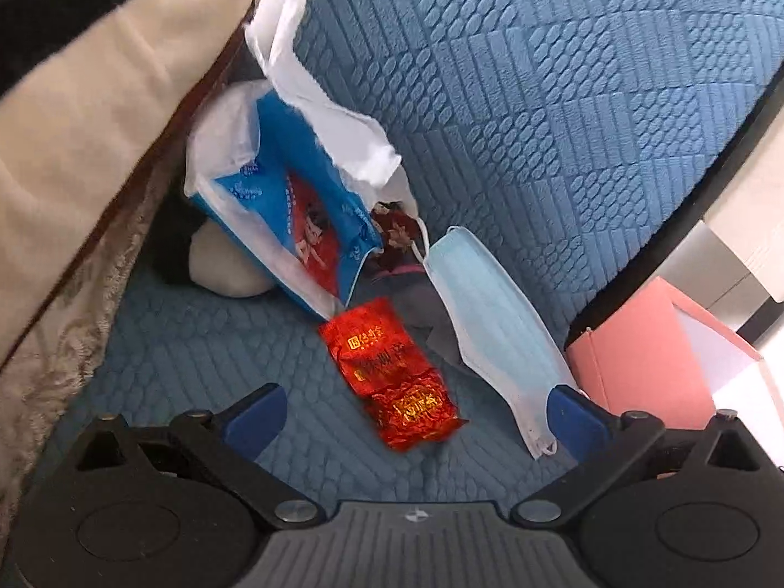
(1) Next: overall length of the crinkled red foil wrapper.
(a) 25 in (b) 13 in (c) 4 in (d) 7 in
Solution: (c)
